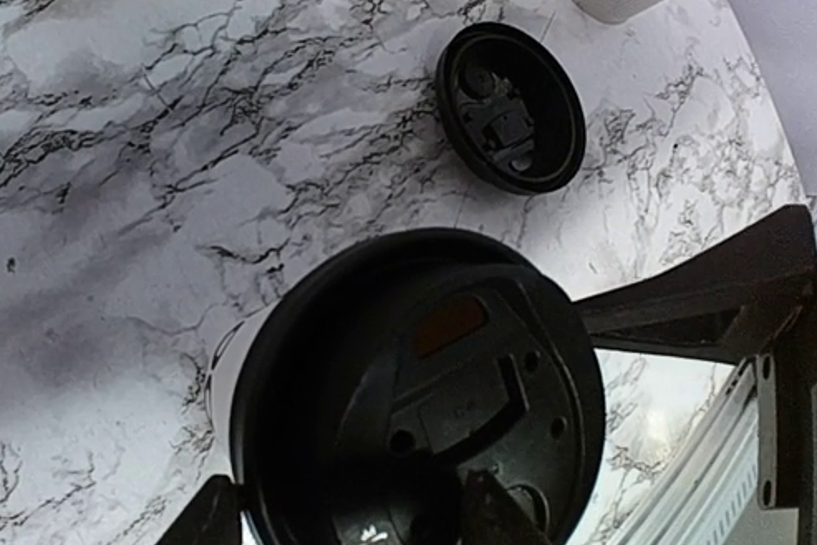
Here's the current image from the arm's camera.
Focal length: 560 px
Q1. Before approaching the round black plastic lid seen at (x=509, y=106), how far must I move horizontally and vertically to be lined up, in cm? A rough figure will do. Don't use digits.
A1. right by eight centimetres, up by two centimetres

